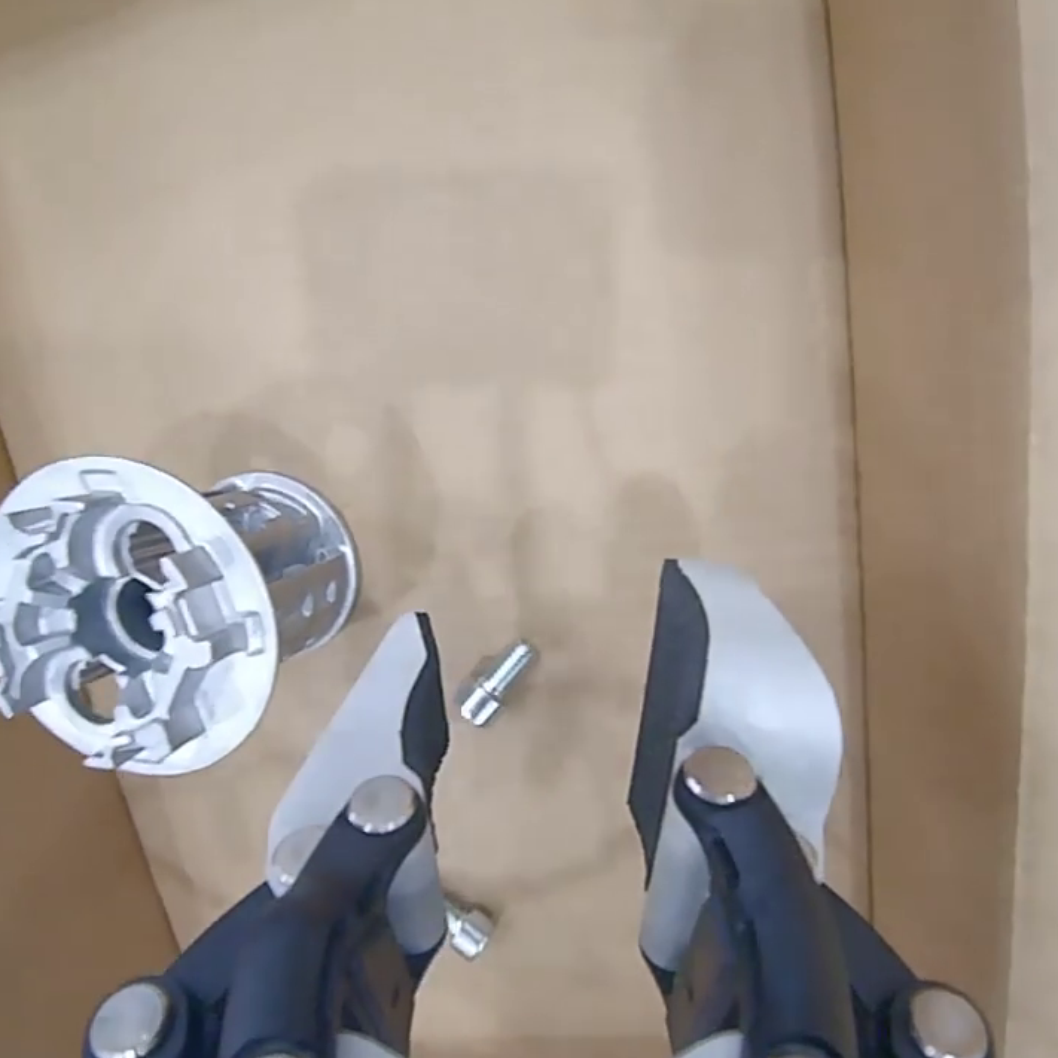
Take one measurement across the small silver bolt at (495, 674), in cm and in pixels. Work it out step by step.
Actual size ≈ 2.2 cm
Opposite edges: (466, 718), (520, 640)
Size in the image = √((520 - 466)² + (718 - 640)²) = 95 px
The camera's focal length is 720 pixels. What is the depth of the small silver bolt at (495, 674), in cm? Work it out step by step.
Depth = focal length · actual size / size in the image = 720 · 2.2 / 95 = 16.7 cm
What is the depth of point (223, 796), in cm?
19.9
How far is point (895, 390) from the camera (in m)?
0.129
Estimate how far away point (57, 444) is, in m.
0.174
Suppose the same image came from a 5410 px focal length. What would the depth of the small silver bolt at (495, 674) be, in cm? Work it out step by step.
Depth = focal length · actual size / size in the image = 5410 · 2.2 / 95 = 125.3 cm
